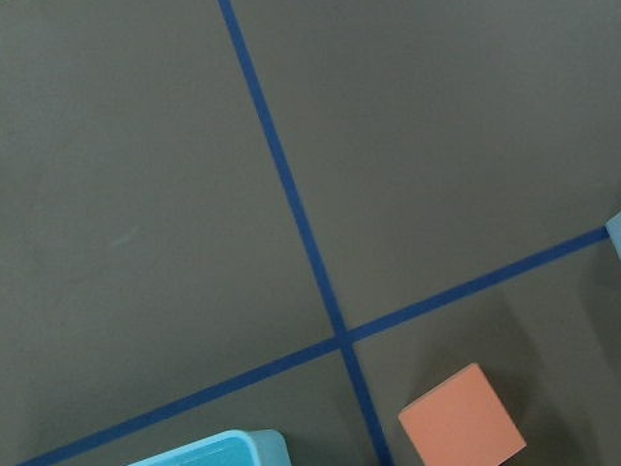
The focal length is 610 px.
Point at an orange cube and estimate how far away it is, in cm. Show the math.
Pixel: (461, 430)
Edge pixels: (420, 454), (503, 404)
Span in the image = sqrt((503 - 420)^2 + (454 - 404)^2) = 97 px
Physical span: about 6.3 cm
Distance from the camera = focal length * physical span / span in the image = 610 * 6.3 / 97 = 39.6 cm
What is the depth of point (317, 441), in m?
0.46
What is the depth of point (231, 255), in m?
0.49
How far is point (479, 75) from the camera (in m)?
0.51
